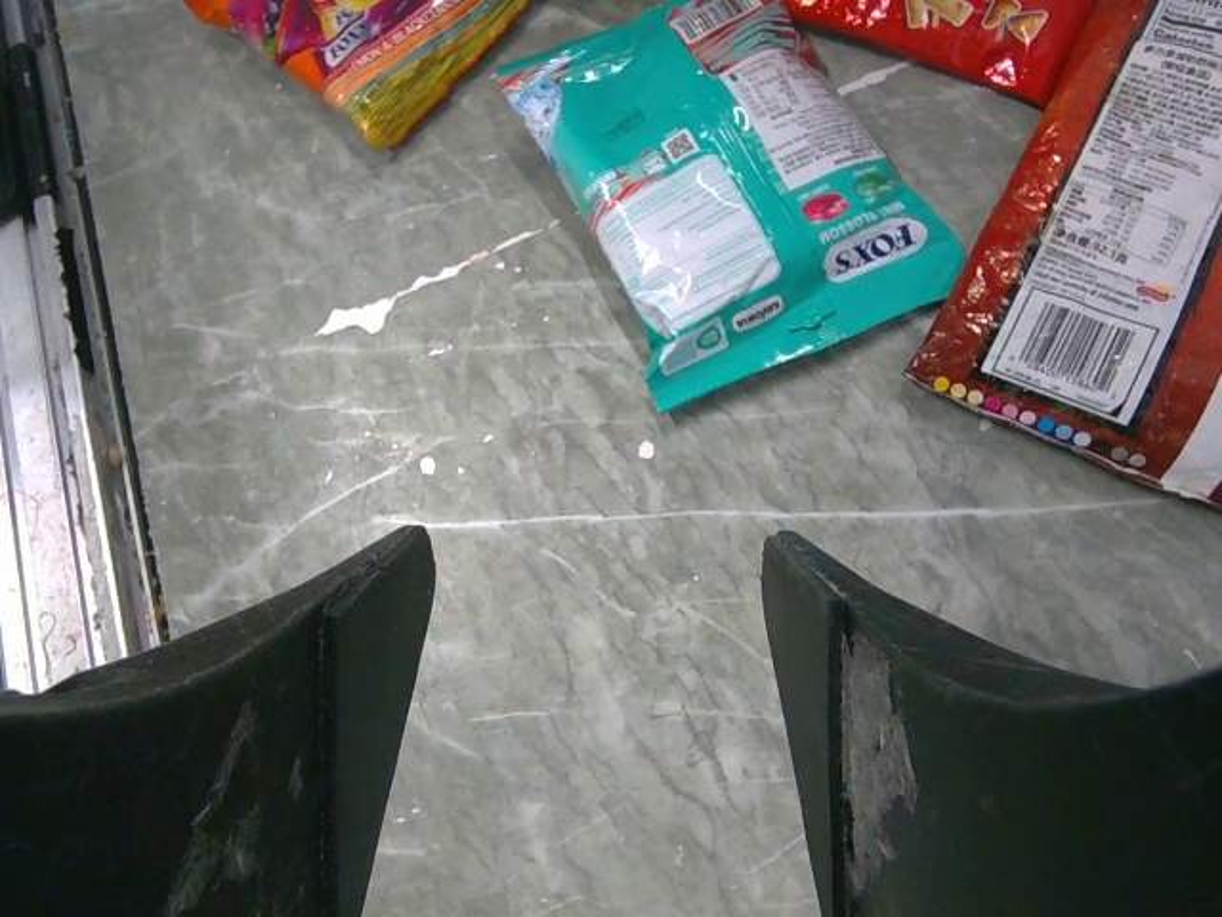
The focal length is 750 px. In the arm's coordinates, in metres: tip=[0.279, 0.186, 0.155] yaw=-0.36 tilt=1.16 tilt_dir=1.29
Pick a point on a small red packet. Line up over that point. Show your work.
Small red packet: at (1007, 46)
Spot straight below the gripper: (686, 597)
Offset right in the image ≈ 0.140 m
Offset up in the image ≈ 0.222 m
Image right, in the arm's axes = (cos(yaw), sin(yaw)) = (cos(-0.36), sin(-0.36)) = (0.936, -0.352)
Image up, in the arm's axes = (-sin(yaw), cos(yaw)) = (0.352, 0.936)
Move = offset right × image right + offset up × image up = 0.140 × (0.936, -0.352) + 0.222 × (0.352, 0.936) = (0.209, 0.159) m
New position = tip + move = (0.279, 0.186) + (0.209, 0.159) = (0.488, 0.345) m
Length of the move = √(0.209² + 0.159²) = 0.263 m
Lined up to begin with (within 0.02 m)? 0.263 ≥ 0.02, so no
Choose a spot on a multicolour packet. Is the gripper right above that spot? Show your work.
Multicolour packet: at (384, 58)
Spot straight below the gripper: (686, 597)
Offset right in the image ≈ -0.134 m
Offset up in the image ≈ 0.248 m
Image right, in the arm's axes = (cos(yaw), sin(yaw)) = (cos(-0.36), sin(-0.36)) = (0.936, -0.352)
Image up, in the arm's axes = (-sin(yaw), cos(yaw)) = (0.352, 0.936)
Move = offset right × image right + offset up × image up = -0.134 × (0.936, -0.352) + 0.248 × (0.352, 0.936) = (-0.038, 0.279) m
New position = tip + move = (0.279, 0.186) + (-0.038, 0.279) = (0.241, 0.465) m
Length of the move = √((-0.038)² + 0.279²) = 0.282 m
Lined up (within 0.02 m)? 0.282 ≥ 0.02, so no
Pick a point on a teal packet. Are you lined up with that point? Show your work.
Teal packet: at (760, 234)
Spot straight below the gripper: (686, 597)
Offset right in the image ≈ 0.034 m
Offset up in the image ≈ 0.136 m
Image right, in the arm's axes = (cos(yaw), sin(yaw)) = (cos(-0.36), sin(-0.36)) = (0.936, -0.352)
Image up, in the arm's axes = (-sin(yaw), cos(yaw)) = (0.352, 0.936)
Move = offset right × image right + offset up × image up = 0.034 × (0.936, -0.352) + 0.136 × (0.352, 0.936) = (0.080, 0.115) m
New position = tip + move = (0.279, 0.186) + (0.080, 0.115) = (0.359, 0.301) m
Length of the move = √(0.080² + 0.115²) = 0.140 m
Lined up (within 0.02 m)? 0.140 ≥ 0.02, so no
